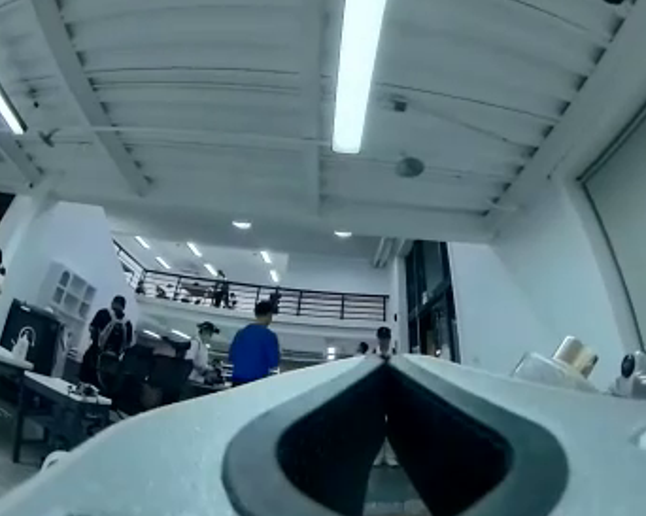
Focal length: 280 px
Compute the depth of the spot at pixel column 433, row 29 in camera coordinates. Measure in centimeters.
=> Close to 121.3 cm.
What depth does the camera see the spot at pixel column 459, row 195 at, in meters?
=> That's 2.542 m.
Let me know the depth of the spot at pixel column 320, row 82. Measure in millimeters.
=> Maybe 1548 mm.
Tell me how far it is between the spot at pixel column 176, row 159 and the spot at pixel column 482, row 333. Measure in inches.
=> They're about 148.2 in apart.
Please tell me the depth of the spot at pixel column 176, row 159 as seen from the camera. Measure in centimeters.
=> 260.4 cm, roughly.
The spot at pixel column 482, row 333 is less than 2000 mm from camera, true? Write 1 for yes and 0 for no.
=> 0
